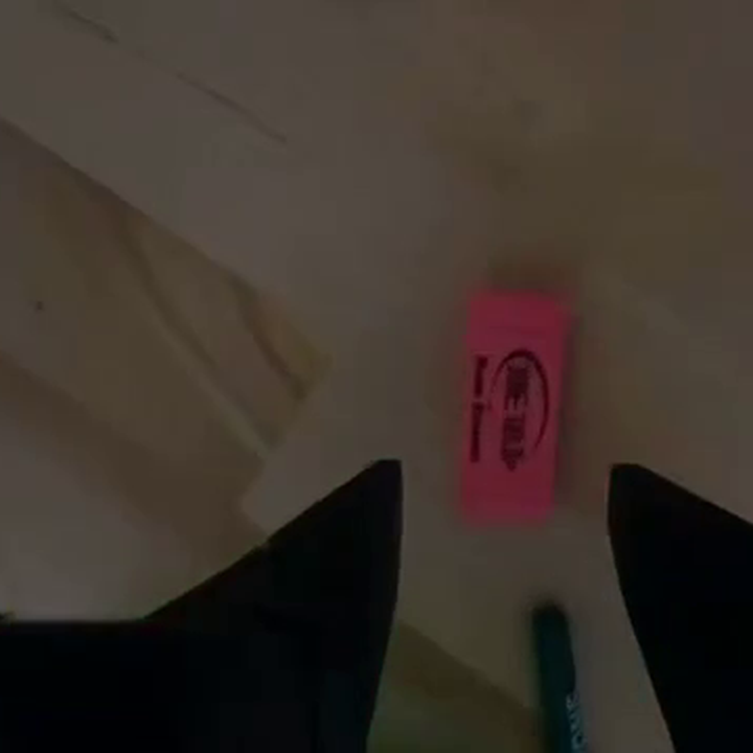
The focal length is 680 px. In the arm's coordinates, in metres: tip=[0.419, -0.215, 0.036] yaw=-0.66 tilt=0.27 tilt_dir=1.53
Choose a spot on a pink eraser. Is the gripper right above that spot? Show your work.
Pink eraser: at (515, 408)
Where the gripper would land: (533, 449)
Error right in the picture ≈ -0.004 m
Error up in the picture ≈ 0.008 m
Picture right, in the arm's axes = (cos(yaw), sin(yaw)) = (cos(-0.66), sin(-0.66)) = (0.790, -0.613)
Picture up, in the arm's axes = (-sin(yaw), cos(yaw)) = (0.613, 0.790)
Move = error right · picture right + error up · picture up = -0.004 · (0.790, -0.613) + 0.008 · (0.613, 0.790) = (0.002, 0.009) m
New position = tip + move = (0.419, -0.215) + (0.002, 0.009) = (0.421, -0.206) m
Length of the move = √(0.002² + 0.009²) = 0.009 m
Lined up (within 0.02 m)? 0.009 < 0.02, so yes
